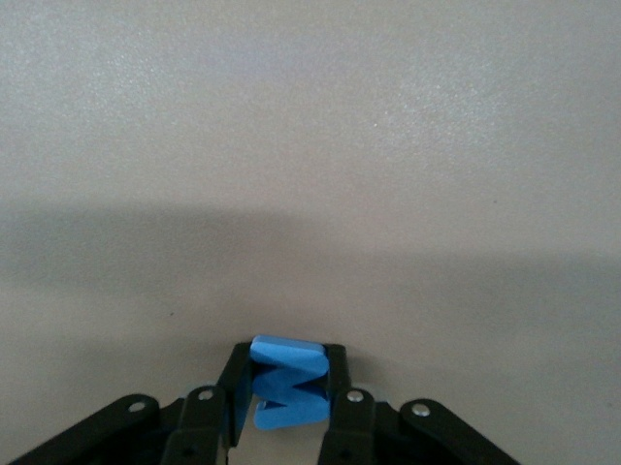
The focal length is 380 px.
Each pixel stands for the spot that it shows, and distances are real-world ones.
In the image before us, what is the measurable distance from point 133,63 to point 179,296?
0.295ft

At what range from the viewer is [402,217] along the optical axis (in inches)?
5.79

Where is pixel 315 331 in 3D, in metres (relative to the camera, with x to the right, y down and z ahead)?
(0.001, 0.039, 0.154)

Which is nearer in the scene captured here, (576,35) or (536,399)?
(576,35)

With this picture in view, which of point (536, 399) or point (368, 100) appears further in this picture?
point (536, 399)

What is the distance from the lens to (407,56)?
0.451ft

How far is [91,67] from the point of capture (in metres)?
0.136

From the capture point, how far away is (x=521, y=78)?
13.9 cm

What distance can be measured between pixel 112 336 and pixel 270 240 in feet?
0.253

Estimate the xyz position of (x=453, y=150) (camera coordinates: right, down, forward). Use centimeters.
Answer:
(5.3, -3.3, 14.3)

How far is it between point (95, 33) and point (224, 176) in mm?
68

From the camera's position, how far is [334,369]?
0.456 ft

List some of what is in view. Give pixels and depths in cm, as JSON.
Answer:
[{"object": "blue letter", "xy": [283, 383], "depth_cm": 14.6}]

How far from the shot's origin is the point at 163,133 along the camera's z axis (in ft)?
0.461

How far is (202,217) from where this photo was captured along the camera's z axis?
14.6 cm

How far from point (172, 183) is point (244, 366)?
75 millimetres

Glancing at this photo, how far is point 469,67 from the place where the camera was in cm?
13.8
